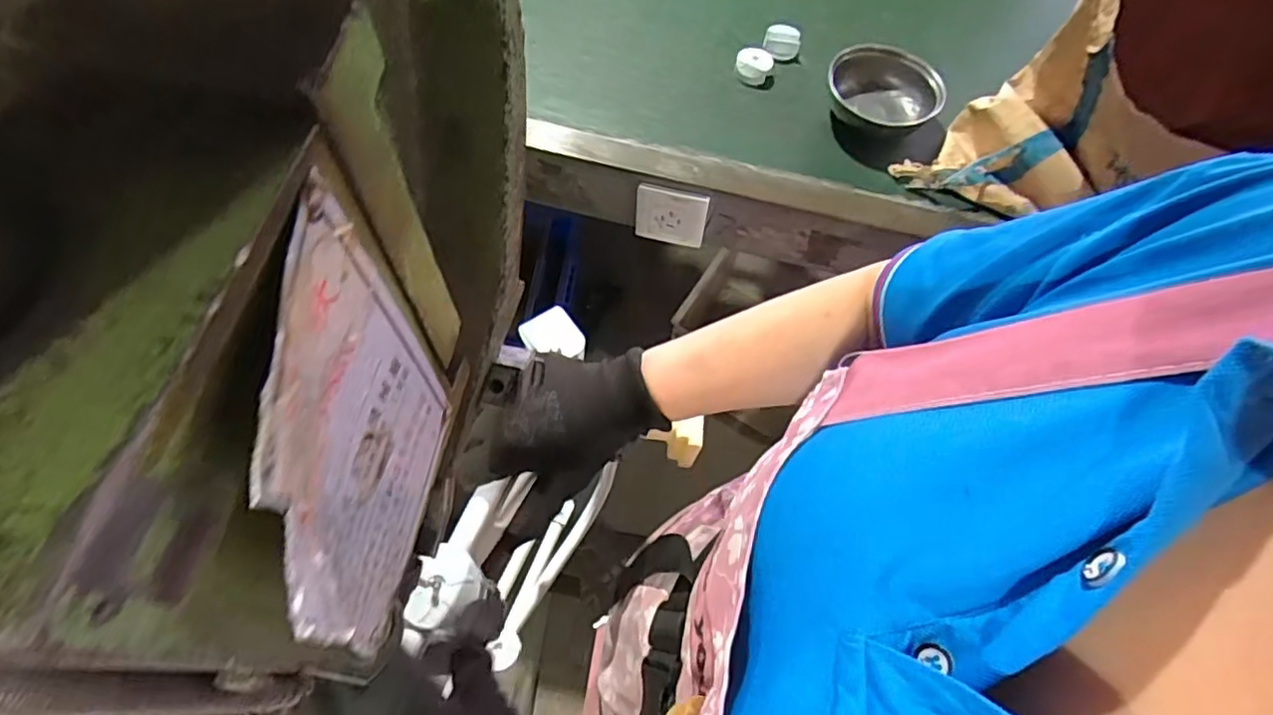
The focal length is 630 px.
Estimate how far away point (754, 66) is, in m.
0.825
